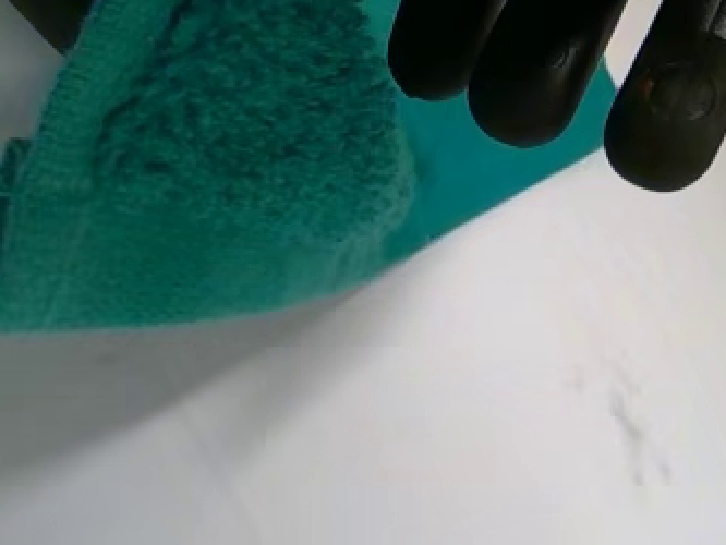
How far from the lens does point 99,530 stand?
17.1cm

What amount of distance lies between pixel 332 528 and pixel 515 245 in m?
0.135

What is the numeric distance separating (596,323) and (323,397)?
142 mm

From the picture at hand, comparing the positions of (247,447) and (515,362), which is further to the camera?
(515,362)

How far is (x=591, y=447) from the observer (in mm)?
292

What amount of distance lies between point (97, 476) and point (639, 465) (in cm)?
20.2

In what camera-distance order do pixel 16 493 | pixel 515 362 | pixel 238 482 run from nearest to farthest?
pixel 16 493 → pixel 238 482 → pixel 515 362

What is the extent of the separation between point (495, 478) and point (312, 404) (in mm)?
67

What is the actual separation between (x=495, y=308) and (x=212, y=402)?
0.383 ft

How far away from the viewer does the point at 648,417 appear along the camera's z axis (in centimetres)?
32.4

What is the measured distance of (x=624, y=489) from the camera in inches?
11.63

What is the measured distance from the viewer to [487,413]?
0.861ft

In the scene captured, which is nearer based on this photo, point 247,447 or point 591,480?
point 247,447

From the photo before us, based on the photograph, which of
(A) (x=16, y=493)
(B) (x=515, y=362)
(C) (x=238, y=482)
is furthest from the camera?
(B) (x=515, y=362)

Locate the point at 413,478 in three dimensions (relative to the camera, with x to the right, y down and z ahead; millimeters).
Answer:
(13, 53, 231)

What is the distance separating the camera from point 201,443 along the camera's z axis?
19.3 cm

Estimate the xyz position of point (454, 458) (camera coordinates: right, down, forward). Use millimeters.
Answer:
(26, 51, 245)

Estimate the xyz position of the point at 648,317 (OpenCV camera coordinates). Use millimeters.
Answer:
(118, 18, 356)

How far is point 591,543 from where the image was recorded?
0.894 ft

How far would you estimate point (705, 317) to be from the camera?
39.6 cm

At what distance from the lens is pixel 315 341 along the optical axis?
22.6cm

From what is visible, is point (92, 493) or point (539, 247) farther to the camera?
point (539, 247)

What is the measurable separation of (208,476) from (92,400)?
0.030 meters
